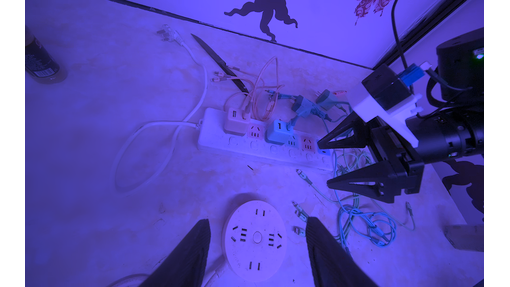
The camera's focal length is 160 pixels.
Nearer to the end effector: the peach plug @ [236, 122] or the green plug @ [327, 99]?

Go with the peach plug.

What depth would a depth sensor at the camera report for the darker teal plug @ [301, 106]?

Depth: 41.6 centimeters.

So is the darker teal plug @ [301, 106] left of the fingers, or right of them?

Going by the photo, right.

